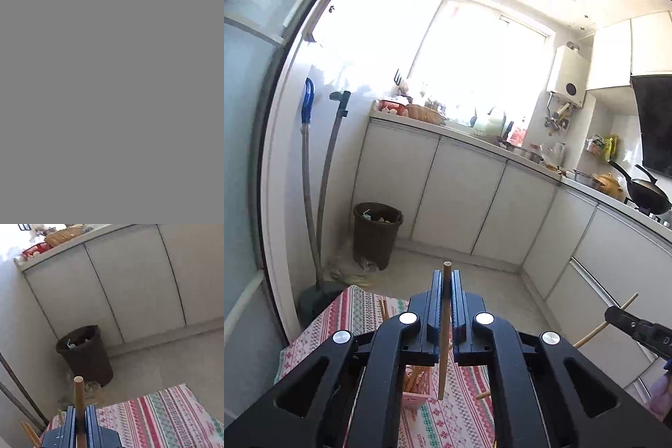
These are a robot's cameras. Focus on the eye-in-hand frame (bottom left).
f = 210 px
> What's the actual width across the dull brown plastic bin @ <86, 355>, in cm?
21.6 cm
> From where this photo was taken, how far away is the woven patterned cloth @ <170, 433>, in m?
0.451 m
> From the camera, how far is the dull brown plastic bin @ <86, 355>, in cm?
104.4 cm
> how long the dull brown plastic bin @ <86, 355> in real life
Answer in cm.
33.0 cm
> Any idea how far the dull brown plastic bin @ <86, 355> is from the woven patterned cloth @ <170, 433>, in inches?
25.8 in
